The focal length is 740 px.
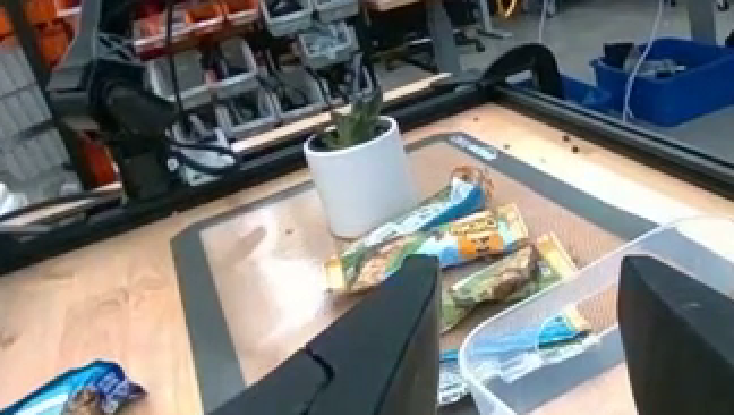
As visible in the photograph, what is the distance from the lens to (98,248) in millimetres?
711

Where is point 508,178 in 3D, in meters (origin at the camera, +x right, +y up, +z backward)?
(0.118, 0.024, -0.598)

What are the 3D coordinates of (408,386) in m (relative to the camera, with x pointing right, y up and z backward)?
(0.005, -0.018, -0.076)

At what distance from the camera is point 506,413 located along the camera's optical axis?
9.51 inches

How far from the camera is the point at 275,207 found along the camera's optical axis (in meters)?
0.678

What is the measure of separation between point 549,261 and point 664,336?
366mm

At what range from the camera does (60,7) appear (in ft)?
7.737

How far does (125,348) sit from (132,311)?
1.90 inches

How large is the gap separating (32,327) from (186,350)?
16.4 centimetres

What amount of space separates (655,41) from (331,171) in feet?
8.657

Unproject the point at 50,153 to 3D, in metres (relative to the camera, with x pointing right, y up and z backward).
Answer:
(-1.068, 0.192, -2.667)

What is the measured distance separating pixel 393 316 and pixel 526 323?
213mm

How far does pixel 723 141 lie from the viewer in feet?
7.875

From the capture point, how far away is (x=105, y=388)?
0.441 metres

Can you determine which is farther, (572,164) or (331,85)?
(331,85)

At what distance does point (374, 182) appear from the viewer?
0.554m

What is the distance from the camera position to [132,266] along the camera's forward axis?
0.648 m

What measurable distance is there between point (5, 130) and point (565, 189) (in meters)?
2.490

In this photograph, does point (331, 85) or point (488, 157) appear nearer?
point (488, 157)

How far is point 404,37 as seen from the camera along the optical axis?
3.404 meters

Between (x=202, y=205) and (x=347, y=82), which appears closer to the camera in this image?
(x=202, y=205)

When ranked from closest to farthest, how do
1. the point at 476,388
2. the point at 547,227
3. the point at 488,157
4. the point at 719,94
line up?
the point at 476,388 < the point at 547,227 < the point at 488,157 < the point at 719,94

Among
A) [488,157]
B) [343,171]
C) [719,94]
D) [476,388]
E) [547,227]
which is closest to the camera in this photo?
[476,388]
